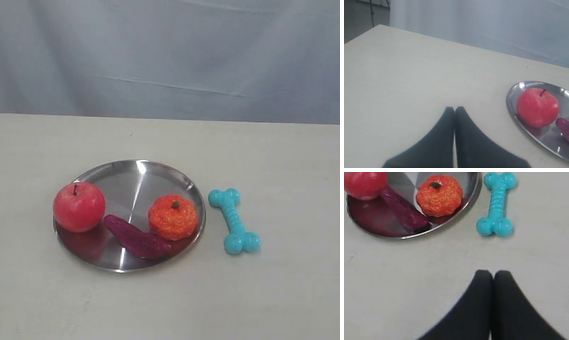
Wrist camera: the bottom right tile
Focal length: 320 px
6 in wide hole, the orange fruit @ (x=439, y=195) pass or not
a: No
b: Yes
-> b
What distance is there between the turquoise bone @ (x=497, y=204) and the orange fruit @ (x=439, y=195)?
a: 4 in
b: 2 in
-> a
